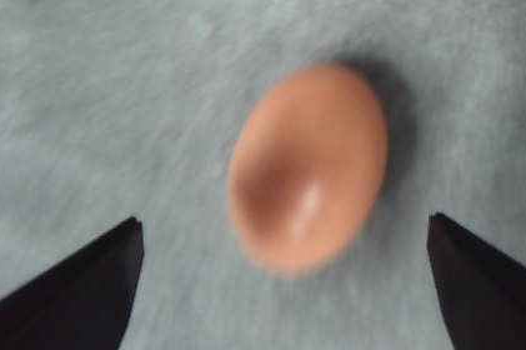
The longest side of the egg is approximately 2.4 inches.
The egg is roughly 1.7 inches across.
